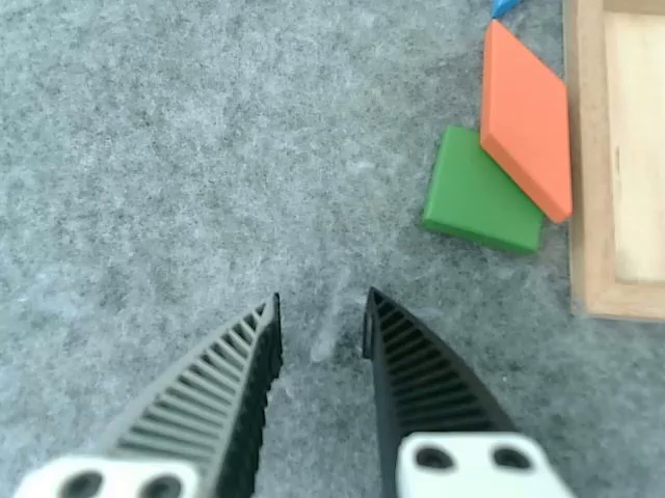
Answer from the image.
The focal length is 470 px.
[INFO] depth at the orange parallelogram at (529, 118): 5.7 inches
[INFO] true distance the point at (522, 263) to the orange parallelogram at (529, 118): 1.8 inches
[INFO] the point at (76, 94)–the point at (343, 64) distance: 3.7 inches
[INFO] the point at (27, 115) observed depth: 6.4 inches
